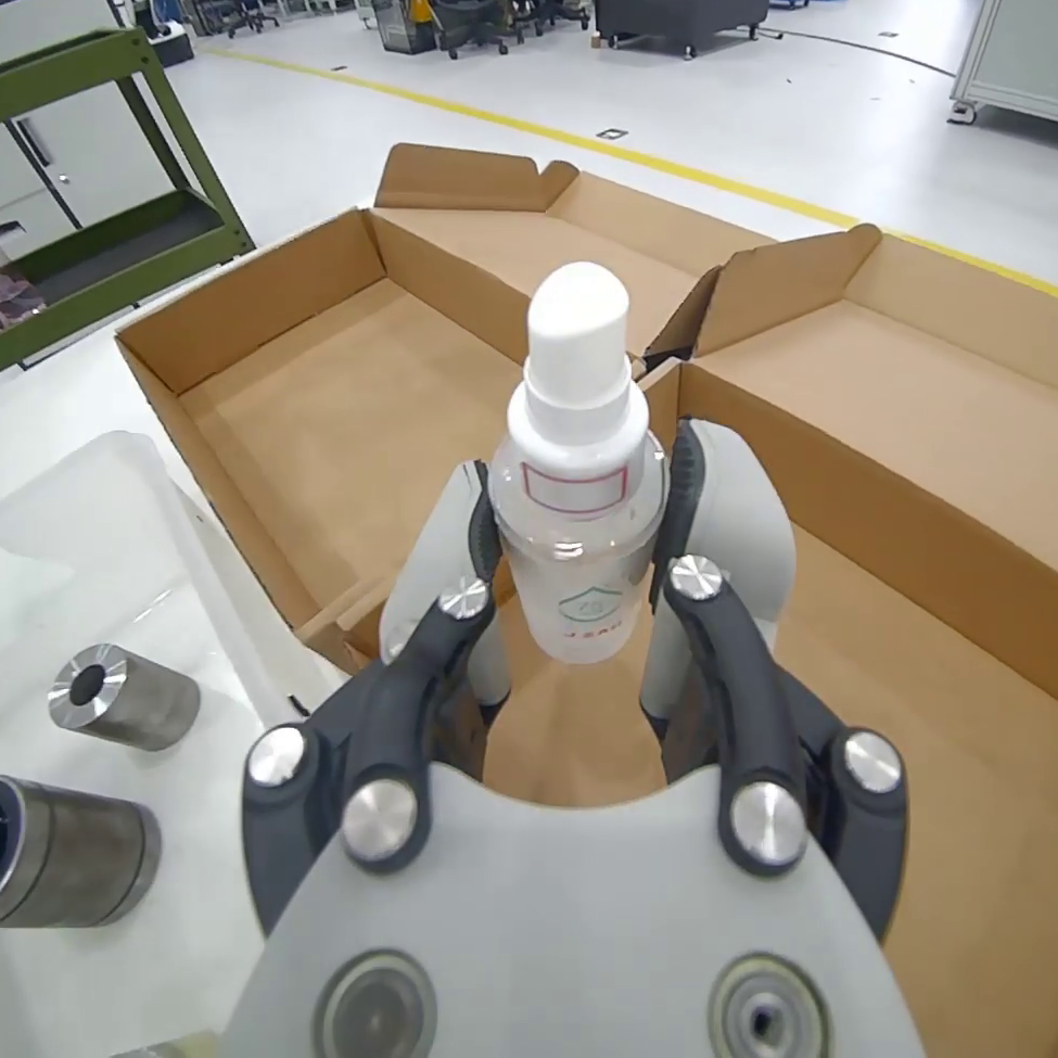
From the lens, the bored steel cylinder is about 8.4in away.
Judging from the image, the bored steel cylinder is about 2.4in long.
